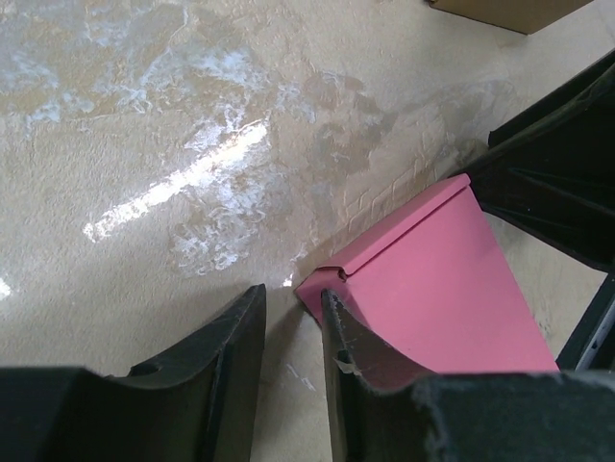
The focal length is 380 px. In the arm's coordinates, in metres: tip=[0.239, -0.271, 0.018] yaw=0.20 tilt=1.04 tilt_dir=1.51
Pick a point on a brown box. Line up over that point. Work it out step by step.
Brown box: pixel (526, 16)
Spot straight below the gripper: (283, 295)
Offset right in the picture ~ 0.151 m
Offset up in the picture ~ 0.169 m
Picture right, in the arm's axes = (cos(yaw), sin(yaw)) = (cos(0.20), sin(0.20)) = (0.980, 0.199)
Picture up, in the arm's axes = (-sin(yaw), cos(yaw)) = (-0.199, 0.980)
Move = offset right * picture right + offset up * picture up = 0.151 * (0.980, 0.199) + 0.169 * (-0.199, 0.980) = (0.114, 0.196) m
Target = tip + move = (0.239, -0.271) + (0.114, 0.196) = (0.353, -0.075) m
Length of the move = sqrt(0.114**2 + 0.196**2) = 0.227 m
Lined up before the move (within 0.02 m)? 0.227 >= 0.02, so no
